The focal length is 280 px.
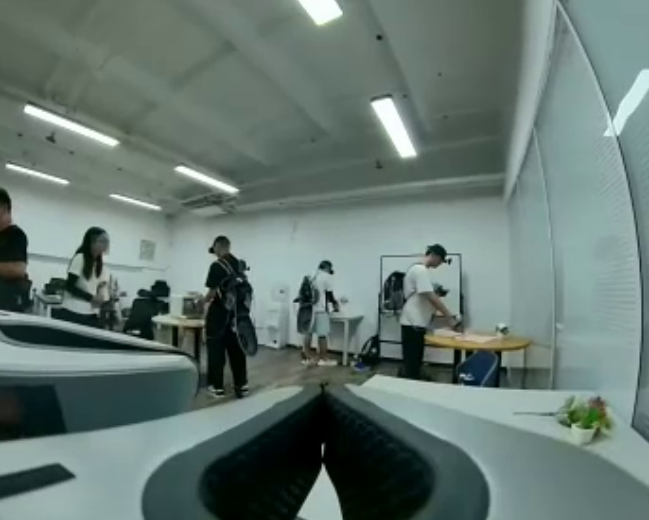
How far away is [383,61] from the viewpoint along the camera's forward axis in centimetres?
290.6

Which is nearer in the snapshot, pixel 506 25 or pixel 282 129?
pixel 506 25

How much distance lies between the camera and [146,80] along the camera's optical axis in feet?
10.075

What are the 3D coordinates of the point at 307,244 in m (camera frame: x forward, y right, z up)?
(5.455, -0.326, 0.287)

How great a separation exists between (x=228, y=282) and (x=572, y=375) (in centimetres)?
277.8

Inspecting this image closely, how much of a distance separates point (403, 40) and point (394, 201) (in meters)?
2.607

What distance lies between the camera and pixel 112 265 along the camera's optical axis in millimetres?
6160

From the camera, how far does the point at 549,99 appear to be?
133.0cm

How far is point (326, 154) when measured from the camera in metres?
5.061

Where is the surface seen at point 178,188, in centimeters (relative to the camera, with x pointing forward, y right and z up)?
(659.5, -366.7, 178.6)

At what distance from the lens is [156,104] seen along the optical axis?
142.94 inches

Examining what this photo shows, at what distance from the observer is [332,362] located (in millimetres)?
4488

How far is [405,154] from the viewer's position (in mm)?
3329

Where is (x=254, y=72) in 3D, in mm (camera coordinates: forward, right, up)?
(3150, -887, 2367)

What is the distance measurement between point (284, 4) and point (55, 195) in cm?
660.2

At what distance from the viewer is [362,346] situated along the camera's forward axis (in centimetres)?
465.9

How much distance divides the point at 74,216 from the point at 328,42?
6718mm

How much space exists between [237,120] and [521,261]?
14.544 feet

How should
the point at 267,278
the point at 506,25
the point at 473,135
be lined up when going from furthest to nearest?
the point at 267,278 > the point at 473,135 > the point at 506,25

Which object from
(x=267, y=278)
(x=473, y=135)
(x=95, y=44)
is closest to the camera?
(x=95, y=44)

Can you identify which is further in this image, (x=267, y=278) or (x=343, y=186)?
(x=267, y=278)

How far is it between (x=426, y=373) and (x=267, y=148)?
4690mm

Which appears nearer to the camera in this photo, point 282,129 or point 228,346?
point 228,346
